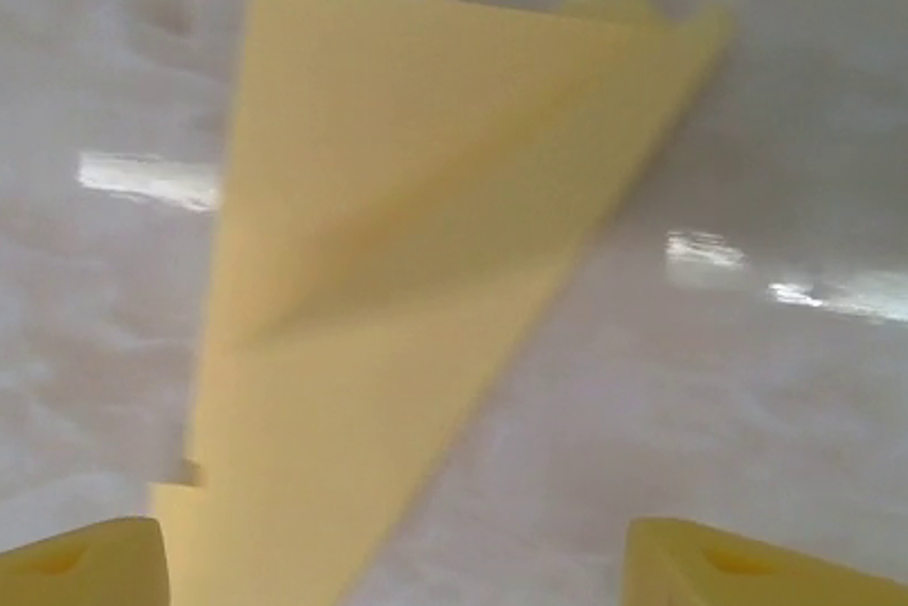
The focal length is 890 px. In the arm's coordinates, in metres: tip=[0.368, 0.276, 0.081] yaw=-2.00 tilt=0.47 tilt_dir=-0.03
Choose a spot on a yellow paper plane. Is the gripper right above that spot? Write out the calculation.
Yellow paper plane: at (431, 149)
Where the gripper would land: (470, 408)
Gap right in the picture ≈ -0.006 m
Gap up in the picture ≈ 0.048 m
Picture right, in the arm's axes = (cos(yaw), sin(yaw)) = (cos(-2.00), sin(-2.00)) = (-0.416, -0.909)
Picture up, in the arm's axes = (-sin(yaw), cos(yaw)) = (0.909, -0.416)
Move = gap right × picture right + gap up × picture up = -0.006 × (-0.416, -0.909) + 0.048 × (0.909, -0.416) = (0.046, -0.015) m
New position = tip + move = (0.368, 0.276) + (0.046, -0.015) = (0.414, 0.261) m
Distance to move = √(0.046² + (-0.015)²) = 0.048 m
Lined up (within 0.02 m)? 0.048 ≥ 0.02, so no
